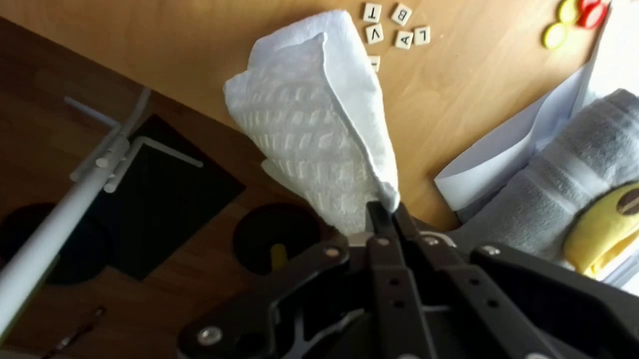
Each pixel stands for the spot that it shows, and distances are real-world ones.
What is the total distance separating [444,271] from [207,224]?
1.399 meters

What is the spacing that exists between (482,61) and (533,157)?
0.164m

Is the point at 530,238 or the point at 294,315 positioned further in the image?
the point at 530,238

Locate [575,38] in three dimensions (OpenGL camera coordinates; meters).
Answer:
(0.332, 0.189, -0.480)

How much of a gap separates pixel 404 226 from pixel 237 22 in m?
0.350

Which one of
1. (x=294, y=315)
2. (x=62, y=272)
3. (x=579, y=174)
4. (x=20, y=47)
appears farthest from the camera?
(x=62, y=272)

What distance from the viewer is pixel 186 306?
1.617 m

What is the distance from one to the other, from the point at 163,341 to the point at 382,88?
67.78 inches

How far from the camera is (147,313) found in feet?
5.246

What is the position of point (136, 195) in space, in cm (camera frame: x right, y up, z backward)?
(-65.2, -4.6, -128.5)

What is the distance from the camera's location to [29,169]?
4.038 ft

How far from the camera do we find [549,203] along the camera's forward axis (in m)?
0.480

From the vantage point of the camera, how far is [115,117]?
3.907 ft

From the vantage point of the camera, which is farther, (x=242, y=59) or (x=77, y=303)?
(x=77, y=303)

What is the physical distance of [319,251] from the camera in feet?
0.391

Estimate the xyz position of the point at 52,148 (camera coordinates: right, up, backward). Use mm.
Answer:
(-891, 111, -1208)

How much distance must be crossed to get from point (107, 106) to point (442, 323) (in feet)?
4.344

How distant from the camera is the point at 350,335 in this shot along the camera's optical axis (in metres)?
0.088

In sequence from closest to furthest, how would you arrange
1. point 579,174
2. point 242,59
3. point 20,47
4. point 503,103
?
point 242,59 < point 579,174 < point 503,103 < point 20,47

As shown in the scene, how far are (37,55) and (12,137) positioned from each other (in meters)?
0.296

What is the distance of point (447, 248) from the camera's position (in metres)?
0.124

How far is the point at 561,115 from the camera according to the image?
52.2 centimetres

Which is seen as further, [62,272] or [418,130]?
[62,272]
